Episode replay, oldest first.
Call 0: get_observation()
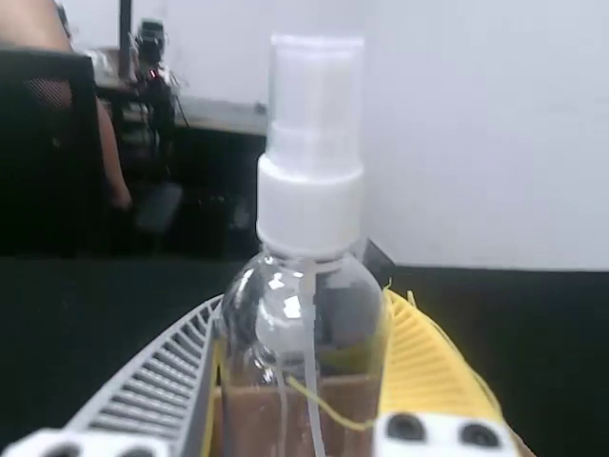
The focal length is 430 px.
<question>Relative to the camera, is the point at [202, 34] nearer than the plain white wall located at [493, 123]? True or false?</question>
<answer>false</answer>
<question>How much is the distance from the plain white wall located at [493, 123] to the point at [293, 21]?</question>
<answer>90.8 cm</answer>
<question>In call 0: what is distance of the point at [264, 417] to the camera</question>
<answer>10.3 cm</answer>
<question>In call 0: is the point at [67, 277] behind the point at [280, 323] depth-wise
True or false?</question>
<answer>true</answer>
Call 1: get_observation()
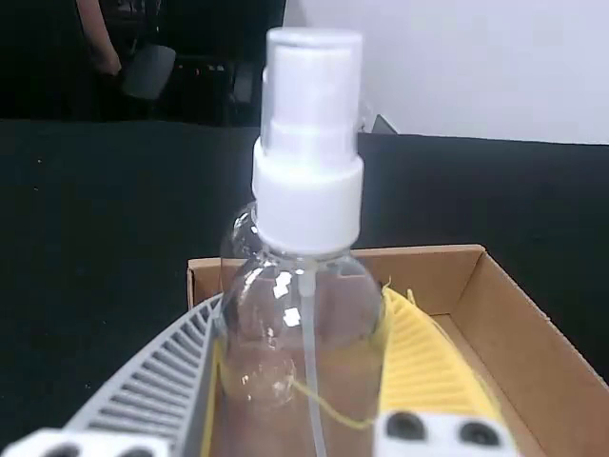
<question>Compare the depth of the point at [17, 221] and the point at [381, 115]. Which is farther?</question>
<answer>the point at [381, 115]</answer>
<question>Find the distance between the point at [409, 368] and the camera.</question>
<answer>9.6 cm</answer>
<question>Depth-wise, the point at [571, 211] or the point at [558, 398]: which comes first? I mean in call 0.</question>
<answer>the point at [558, 398]</answer>
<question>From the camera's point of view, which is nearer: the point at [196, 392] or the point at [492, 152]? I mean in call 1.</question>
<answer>the point at [196, 392]</answer>
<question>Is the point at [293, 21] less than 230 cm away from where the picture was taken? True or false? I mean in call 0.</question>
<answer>true</answer>
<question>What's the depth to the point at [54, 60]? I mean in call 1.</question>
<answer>53.5 cm</answer>
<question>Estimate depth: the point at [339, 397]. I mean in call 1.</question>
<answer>10.0 cm</answer>
